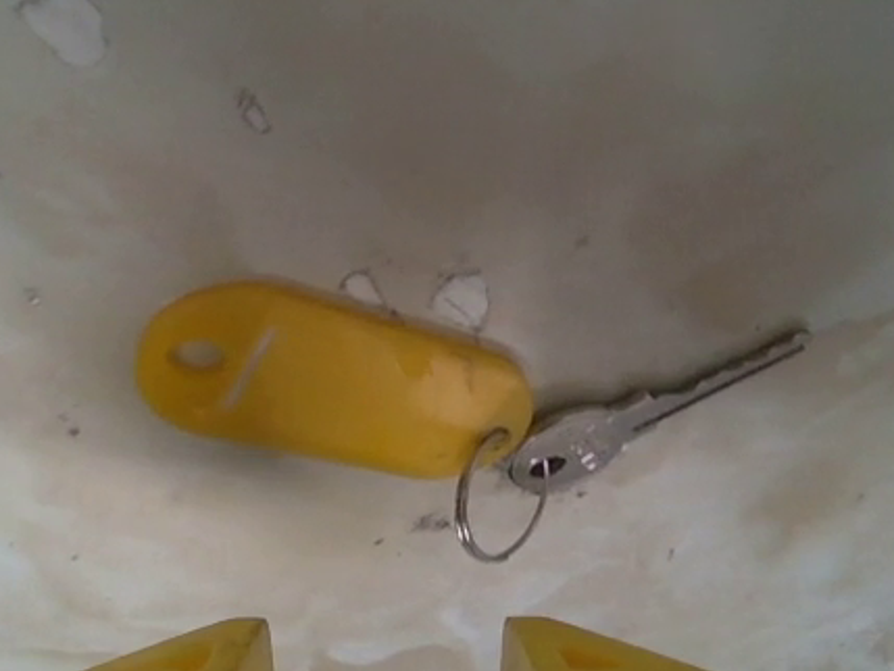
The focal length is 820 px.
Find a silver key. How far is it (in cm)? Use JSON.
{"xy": [572, 442], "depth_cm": 11.0}
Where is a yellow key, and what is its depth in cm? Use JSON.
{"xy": [284, 367], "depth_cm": 8.9}
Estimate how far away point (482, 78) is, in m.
0.072
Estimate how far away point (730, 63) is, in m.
0.075
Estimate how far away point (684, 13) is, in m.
0.071
